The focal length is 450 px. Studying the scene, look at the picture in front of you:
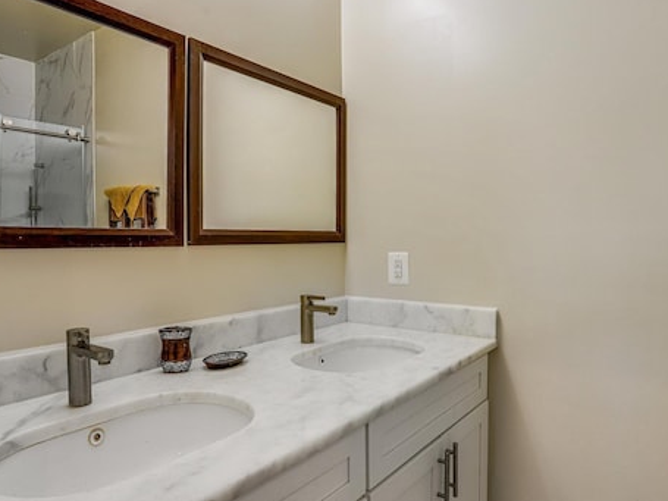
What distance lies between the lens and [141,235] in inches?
42.4

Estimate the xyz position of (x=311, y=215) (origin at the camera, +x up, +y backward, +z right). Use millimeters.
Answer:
(126, -1607, -80)

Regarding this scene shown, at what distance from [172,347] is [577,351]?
1.10 m

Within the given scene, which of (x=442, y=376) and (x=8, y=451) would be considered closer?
(x=8, y=451)

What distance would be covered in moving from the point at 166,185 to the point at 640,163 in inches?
48.6

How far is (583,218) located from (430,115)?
582mm

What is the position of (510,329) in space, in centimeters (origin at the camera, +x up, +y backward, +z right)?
(-24, -140, 54)

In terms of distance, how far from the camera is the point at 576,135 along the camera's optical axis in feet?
4.24

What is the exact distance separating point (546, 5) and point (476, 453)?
1.32 meters

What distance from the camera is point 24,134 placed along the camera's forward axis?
2.90ft

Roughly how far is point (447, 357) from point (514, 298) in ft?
1.12

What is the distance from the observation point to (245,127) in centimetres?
136

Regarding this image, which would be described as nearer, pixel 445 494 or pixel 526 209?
pixel 445 494

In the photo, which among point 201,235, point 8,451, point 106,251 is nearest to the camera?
point 8,451

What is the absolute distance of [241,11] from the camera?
1.35 metres

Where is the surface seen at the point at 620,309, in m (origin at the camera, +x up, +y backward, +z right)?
(-0.16, -1.24, 0.77)

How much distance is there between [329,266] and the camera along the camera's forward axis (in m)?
1.68

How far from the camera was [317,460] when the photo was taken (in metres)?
0.74

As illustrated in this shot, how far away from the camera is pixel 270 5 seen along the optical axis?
57.2 inches

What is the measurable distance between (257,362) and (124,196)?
0.53m

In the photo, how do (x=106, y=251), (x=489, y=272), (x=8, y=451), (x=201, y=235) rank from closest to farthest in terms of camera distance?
(x=8, y=451), (x=106, y=251), (x=201, y=235), (x=489, y=272)

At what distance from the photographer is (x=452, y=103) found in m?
1.49

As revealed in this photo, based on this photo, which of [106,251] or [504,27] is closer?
[106,251]
